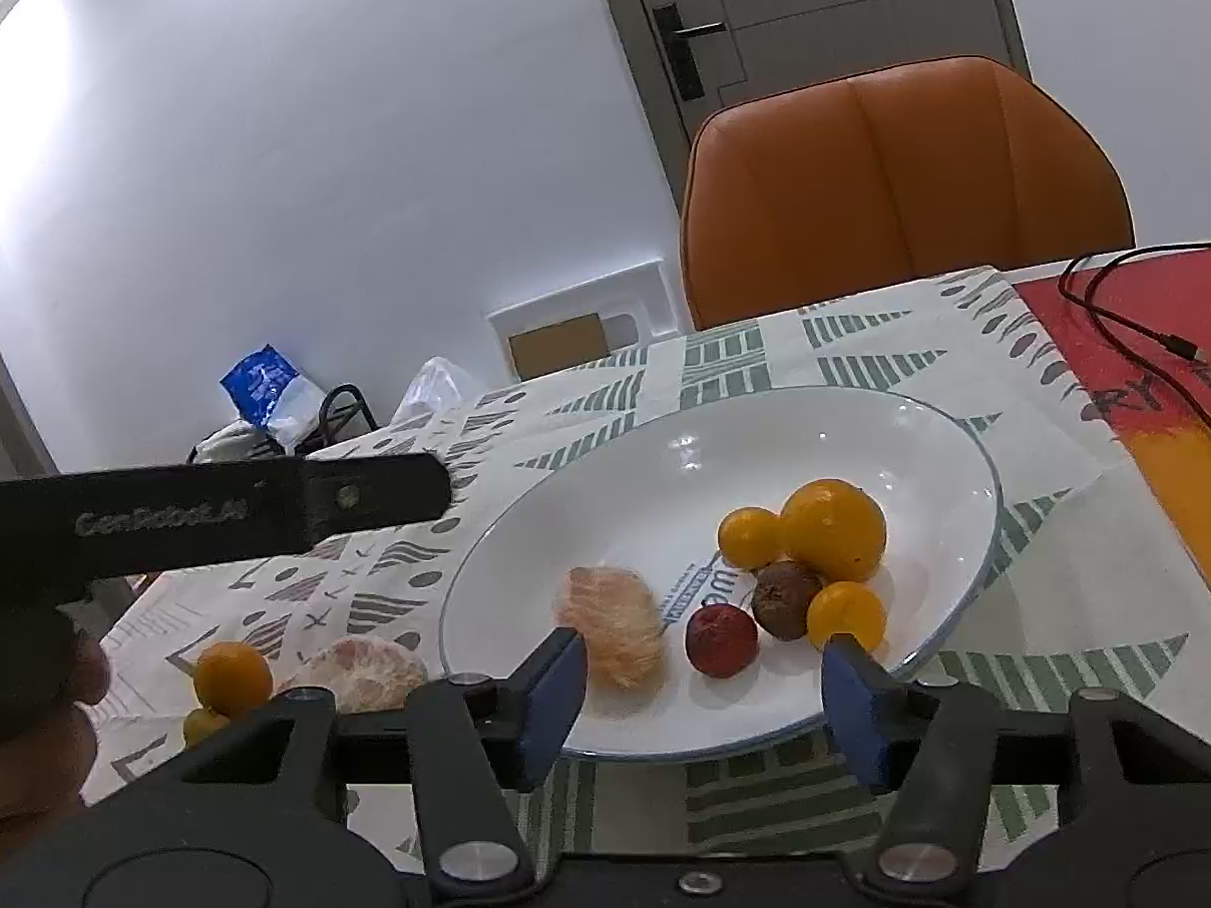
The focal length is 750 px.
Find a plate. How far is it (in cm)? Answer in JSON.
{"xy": [642, 504], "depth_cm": 33.4}
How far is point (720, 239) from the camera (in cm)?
70.2
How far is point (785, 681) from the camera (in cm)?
23.3
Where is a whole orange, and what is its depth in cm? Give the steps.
Pixel: (831, 526)
Endpoints: (789, 499), (881, 558)
Size in pixels = √((881 - 789)² + (558 - 499)²) = 109 px
Real size ≈ 3.8 cm
Distance from the camera = focal length × real size / size in pixels = 750 × 3.8 / 109 = 26.1 cm
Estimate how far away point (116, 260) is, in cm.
175.4
